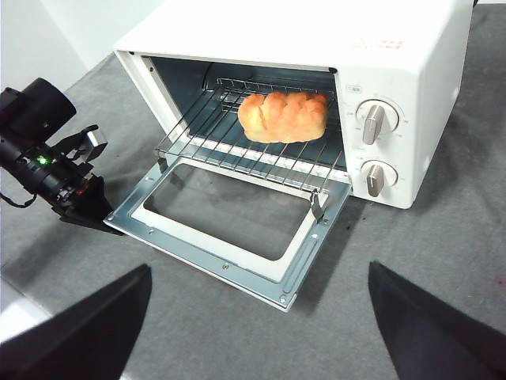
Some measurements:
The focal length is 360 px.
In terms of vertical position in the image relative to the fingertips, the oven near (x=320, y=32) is further up.
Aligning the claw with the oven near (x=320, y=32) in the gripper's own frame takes 5 centimeters right and 9 centimeters up.
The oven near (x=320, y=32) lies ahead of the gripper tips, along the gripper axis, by 25 centimeters.
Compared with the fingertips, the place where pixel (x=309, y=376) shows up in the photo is lower.
